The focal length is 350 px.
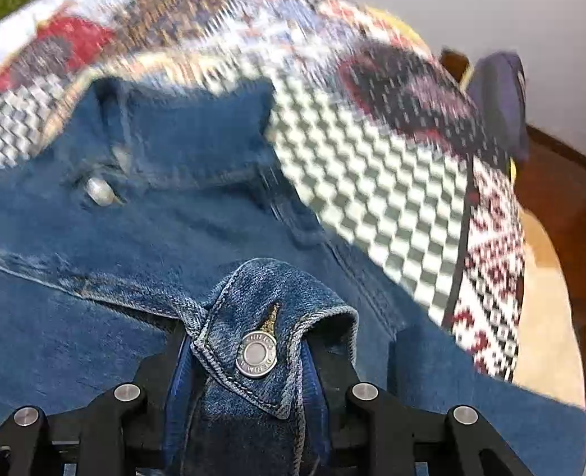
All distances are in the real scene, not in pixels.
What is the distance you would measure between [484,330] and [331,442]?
220 millimetres

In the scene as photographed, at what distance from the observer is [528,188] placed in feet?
4.080

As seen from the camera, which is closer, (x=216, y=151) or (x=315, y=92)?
(x=216, y=151)

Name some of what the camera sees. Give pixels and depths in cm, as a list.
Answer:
- sleeve cuff (263, 346): 11.2 cm
- jacket (61, 262): 20.1 cm

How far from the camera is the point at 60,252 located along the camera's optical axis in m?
0.204

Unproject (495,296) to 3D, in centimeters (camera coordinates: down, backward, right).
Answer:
(4.7, -24.5, 16.9)

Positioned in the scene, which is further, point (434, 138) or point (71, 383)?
point (434, 138)

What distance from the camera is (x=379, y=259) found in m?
0.259

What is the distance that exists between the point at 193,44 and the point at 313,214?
0.877 ft

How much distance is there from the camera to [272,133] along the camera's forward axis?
0.293 m

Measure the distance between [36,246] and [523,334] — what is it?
0.390m

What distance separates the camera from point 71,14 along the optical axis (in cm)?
40.9

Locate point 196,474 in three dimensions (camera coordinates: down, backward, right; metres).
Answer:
(0.082, -0.095, -0.030)

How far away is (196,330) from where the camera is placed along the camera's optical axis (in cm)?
11.1

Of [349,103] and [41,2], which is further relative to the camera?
[41,2]

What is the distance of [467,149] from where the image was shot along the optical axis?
346mm

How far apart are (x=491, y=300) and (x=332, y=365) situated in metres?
0.215

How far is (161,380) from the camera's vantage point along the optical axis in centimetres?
7.9
